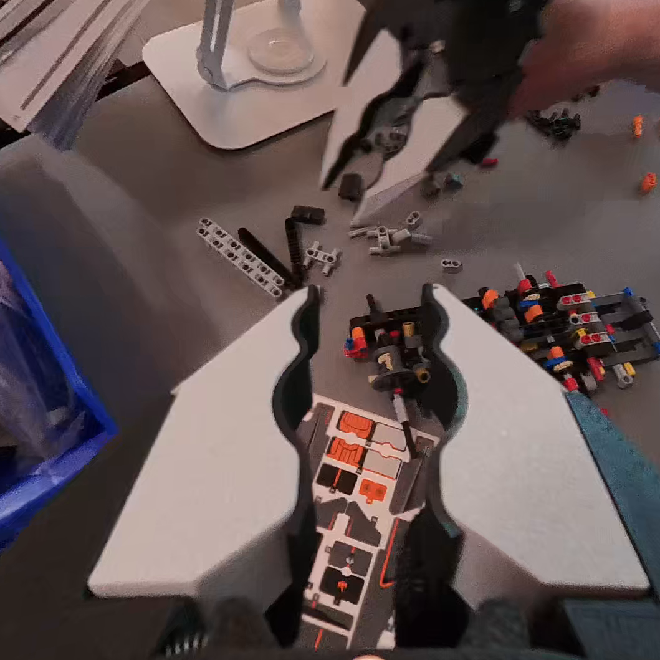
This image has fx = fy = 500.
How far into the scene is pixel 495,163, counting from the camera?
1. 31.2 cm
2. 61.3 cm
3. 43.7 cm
3. 43.7 cm
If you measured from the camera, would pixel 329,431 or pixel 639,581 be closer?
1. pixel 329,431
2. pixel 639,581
2. pixel 639,581
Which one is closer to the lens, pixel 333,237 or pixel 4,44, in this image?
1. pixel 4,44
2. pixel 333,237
1. pixel 4,44
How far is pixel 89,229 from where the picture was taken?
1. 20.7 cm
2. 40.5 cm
2. 40.5 cm
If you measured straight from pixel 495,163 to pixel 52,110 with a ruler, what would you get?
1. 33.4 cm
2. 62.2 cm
1. 33.4 cm
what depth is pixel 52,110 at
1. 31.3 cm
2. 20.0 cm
1. 31.3 cm
